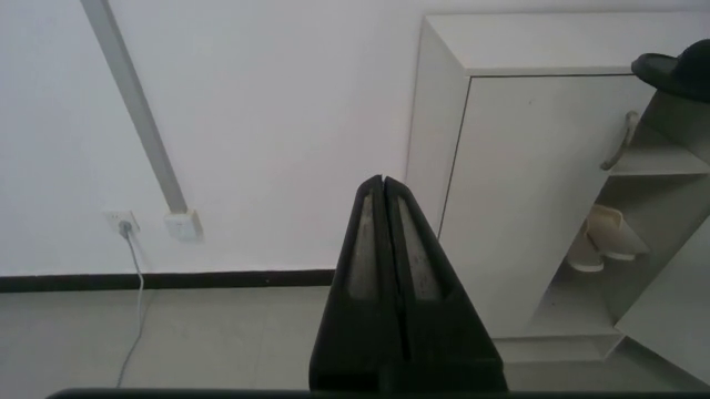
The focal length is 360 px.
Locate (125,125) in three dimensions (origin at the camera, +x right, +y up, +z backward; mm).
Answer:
(-434, 152, -694)

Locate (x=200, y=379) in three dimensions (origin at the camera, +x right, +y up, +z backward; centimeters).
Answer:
(-34.9, -39.9, -83.0)

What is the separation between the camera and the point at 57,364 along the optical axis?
0.864 meters

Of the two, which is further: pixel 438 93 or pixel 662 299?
pixel 662 299

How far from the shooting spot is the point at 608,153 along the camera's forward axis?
1.560 feet

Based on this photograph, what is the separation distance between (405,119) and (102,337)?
90.1 centimetres

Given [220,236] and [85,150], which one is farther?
[220,236]

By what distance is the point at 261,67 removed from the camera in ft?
2.079

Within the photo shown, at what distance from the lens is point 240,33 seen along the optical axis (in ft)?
1.968

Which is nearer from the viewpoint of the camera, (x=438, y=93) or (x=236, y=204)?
(x=438, y=93)

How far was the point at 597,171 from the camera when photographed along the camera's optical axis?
0.493m

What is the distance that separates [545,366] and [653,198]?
1.453 feet

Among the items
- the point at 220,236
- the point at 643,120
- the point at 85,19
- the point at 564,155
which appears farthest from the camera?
the point at 220,236

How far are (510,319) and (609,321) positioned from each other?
0.817 feet

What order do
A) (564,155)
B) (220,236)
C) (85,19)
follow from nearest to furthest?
(564,155)
(85,19)
(220,236)

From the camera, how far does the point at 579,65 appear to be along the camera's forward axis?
39.4cm

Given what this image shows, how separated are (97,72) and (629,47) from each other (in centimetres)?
80.6

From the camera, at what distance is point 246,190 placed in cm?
79.9

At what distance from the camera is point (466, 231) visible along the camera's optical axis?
545mm

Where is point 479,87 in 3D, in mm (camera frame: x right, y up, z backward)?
(138, 129, -398)

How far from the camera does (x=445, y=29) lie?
0.510 m

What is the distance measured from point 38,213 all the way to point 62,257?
148mm

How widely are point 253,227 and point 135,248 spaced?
31.1 centimetres
